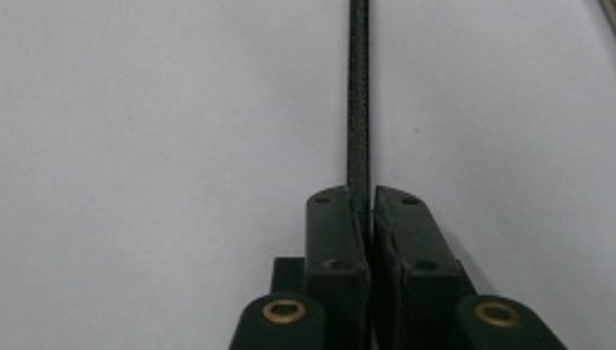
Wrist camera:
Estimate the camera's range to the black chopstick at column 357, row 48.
13cm from the camera.
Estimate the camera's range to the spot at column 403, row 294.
7cm from the camera.
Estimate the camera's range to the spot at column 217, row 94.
12cm from the camera.
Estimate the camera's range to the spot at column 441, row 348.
7cm from the camera.
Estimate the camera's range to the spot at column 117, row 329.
11cm from the camera.
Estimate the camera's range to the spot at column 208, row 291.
11cm from the camera.
